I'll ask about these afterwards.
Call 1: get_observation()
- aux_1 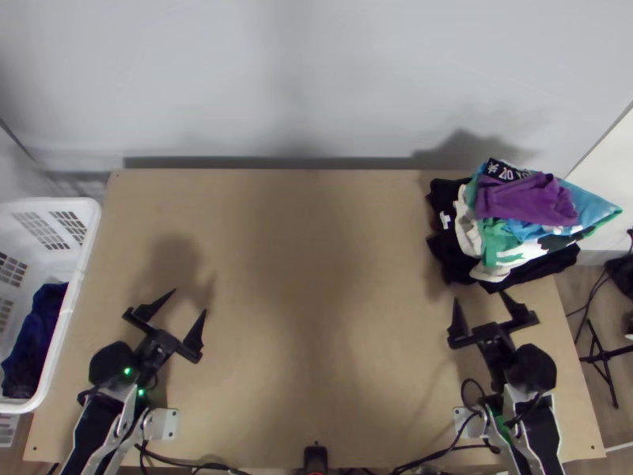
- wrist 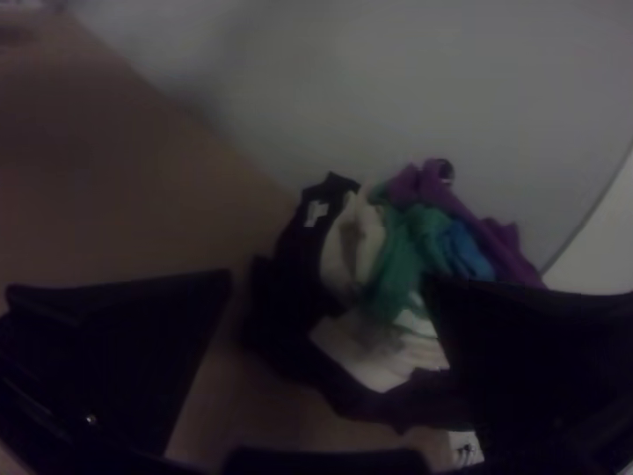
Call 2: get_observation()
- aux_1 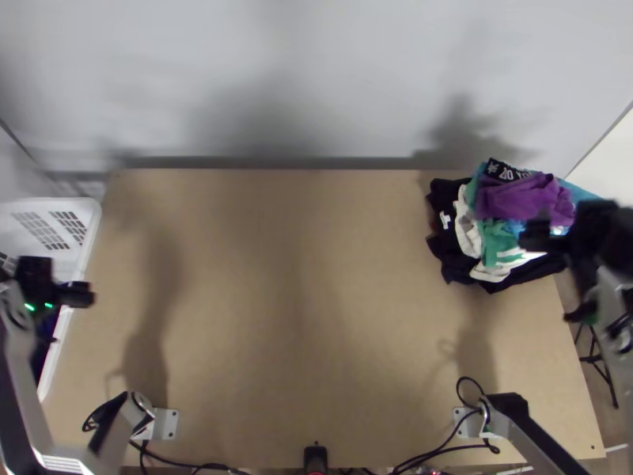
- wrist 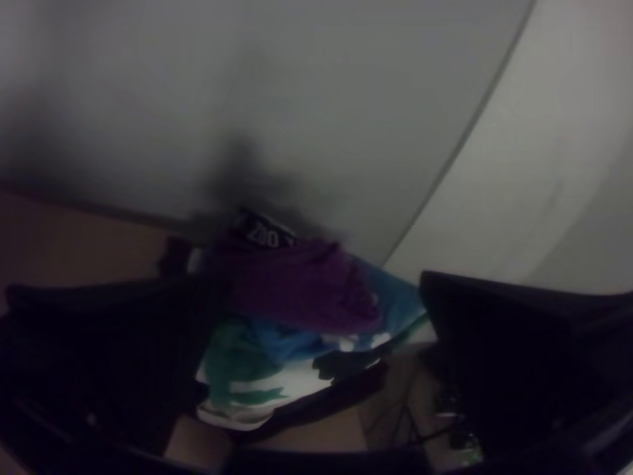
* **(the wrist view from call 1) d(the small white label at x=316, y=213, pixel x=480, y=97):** 501 mm
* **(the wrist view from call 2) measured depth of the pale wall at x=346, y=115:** 588 mm
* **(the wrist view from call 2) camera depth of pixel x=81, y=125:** 480 mm
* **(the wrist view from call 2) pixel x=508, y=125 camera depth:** 658 mm
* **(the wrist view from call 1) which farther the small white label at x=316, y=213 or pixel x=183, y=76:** Pixel x=183, y=76
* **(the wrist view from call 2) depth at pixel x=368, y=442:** 1170 mm
